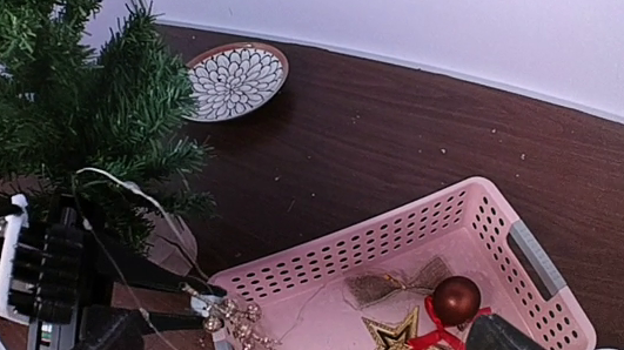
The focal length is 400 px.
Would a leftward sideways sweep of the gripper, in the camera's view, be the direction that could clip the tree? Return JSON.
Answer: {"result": "yes"}
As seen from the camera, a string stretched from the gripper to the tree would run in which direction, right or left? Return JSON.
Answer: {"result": "left"}
